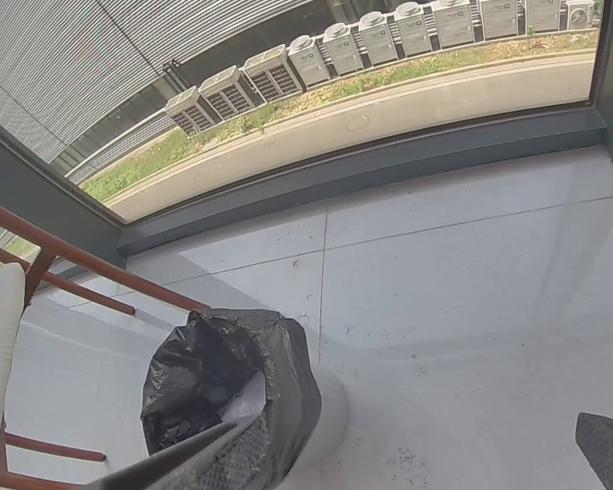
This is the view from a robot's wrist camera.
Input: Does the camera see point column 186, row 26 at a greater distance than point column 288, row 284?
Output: No
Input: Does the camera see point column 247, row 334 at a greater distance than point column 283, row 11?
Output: No
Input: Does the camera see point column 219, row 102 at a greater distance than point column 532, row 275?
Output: Yes
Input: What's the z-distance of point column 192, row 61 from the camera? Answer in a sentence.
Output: I'd estimate 24.4 inches.
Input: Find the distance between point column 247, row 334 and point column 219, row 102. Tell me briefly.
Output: Estimated: 20.1 inches.
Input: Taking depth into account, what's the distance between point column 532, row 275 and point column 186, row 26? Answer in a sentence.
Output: My estimate is 30.2 inches.
